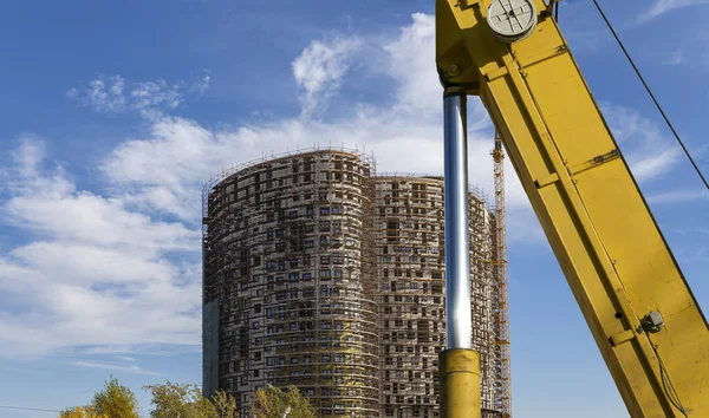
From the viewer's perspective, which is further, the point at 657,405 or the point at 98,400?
the point at 98,400

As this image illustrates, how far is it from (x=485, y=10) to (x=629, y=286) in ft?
10.1

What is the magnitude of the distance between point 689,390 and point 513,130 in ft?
9.26

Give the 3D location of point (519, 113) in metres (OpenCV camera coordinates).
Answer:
(1.60, -0.92, 7.95)

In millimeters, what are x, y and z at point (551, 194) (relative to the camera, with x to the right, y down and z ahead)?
(1841, -138, 7672)

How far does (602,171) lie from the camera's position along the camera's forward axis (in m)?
7.71

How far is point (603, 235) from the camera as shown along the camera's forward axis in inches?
297

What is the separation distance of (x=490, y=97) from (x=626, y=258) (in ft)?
6.58

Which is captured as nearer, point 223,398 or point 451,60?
point 451,60

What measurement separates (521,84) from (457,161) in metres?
0.97

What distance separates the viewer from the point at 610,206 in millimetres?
7598

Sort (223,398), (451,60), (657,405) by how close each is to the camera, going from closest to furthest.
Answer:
(657,405) → (451,60) → (223,398)

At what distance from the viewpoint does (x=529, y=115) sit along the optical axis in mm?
7879

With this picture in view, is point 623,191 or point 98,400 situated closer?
point 623,191

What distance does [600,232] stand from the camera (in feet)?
24.8

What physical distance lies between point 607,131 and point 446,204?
169 centimetres

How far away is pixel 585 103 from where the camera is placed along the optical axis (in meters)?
7.93

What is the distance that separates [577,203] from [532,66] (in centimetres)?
147

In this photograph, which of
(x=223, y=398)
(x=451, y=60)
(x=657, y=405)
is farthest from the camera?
(x=223, y=398)

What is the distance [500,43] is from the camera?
8125 mm

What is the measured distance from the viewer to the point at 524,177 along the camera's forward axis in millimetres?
7980

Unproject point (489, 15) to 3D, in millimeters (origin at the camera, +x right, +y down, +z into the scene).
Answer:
(1325, -1892, 8031)

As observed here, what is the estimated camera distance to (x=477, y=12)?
829 cm
